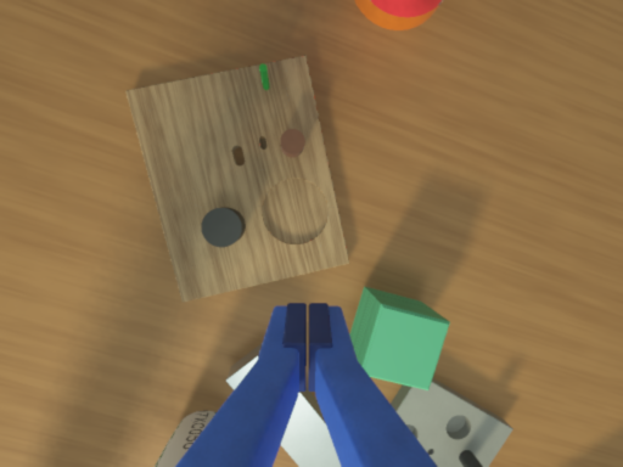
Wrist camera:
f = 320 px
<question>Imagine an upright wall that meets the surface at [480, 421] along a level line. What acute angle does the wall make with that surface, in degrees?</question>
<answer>90</answer>
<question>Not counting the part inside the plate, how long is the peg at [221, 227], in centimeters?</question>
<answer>1.8</answer>
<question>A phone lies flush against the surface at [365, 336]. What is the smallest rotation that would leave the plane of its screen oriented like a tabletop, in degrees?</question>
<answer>89</answer>
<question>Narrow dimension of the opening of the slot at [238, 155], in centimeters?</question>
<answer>0.7</answer>
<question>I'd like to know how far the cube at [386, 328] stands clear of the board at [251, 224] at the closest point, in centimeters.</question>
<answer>2.1</answer>
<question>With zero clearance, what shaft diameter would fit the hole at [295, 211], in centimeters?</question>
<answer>4.4</answer>
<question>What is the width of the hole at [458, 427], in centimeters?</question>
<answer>1.9</answer>
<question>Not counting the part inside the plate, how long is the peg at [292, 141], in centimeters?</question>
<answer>1.4</answer>
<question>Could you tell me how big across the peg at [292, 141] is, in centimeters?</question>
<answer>1.5</answer>
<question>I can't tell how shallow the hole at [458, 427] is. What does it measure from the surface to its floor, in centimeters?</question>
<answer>0.8</answer>
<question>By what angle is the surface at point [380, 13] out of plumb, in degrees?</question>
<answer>0</answer>
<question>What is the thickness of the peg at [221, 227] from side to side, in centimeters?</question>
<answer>2.4</answer>
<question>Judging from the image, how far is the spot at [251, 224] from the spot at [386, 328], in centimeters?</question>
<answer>10.6</answer>
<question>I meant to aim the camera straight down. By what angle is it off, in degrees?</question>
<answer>7</answer>
